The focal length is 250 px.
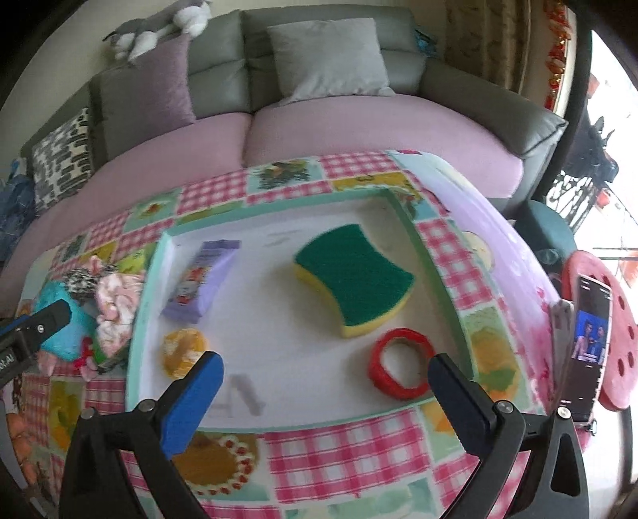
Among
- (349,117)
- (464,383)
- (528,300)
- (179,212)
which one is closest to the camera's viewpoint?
(464,383)

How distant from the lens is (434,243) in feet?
0.837

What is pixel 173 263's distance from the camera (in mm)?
266

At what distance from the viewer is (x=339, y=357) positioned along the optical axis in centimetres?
19.3

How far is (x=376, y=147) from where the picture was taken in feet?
1.430

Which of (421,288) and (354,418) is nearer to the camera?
(354,418)

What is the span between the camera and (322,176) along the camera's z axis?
34.8 cm

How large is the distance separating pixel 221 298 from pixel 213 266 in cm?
3.3

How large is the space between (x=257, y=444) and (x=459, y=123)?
82.7 cm

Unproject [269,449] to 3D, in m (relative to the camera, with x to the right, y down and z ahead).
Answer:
(-0.042, 0.131, 0.156)

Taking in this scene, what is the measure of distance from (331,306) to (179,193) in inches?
13.79

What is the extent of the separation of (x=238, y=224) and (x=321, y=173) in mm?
158

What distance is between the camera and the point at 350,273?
20.3 cm

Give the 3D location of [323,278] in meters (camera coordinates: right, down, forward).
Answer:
(0.000, -0.003, 0.203)

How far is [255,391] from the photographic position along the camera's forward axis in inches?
7.12

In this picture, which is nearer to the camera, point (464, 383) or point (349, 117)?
point (464, 383)

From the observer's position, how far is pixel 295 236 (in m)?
0.273

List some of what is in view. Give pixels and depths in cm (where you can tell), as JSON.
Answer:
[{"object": "tray", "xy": [432, 274], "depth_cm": 20.9}, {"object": "plush toy", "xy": [159, 23]}, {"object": "purple wipes pack", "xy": [201, 286], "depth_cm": 21.5}, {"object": "orange packet", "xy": [184, 351], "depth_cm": 18.4}, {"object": "red tape roll", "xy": [400, 368], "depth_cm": 18.4}, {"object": "sponge", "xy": [354, 274], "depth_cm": 20.3}]
